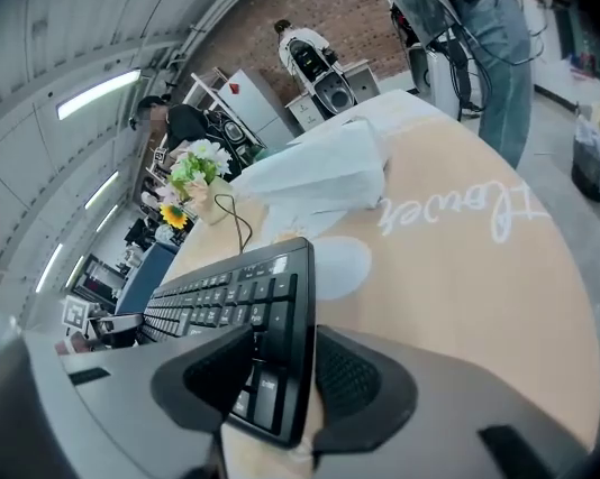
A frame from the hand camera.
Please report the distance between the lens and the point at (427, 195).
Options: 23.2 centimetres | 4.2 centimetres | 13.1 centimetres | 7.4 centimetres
13.1 centimetres

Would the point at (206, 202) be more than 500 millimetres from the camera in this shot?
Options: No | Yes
No

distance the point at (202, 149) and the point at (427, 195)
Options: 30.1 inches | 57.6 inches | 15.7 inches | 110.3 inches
15.7 inches

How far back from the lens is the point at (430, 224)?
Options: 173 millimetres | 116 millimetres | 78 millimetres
116 millimetres

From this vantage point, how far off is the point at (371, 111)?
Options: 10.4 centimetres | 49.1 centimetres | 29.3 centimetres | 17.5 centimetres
29.3 centimetres

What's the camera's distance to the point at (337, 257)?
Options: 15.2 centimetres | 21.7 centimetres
15.2 centimetres

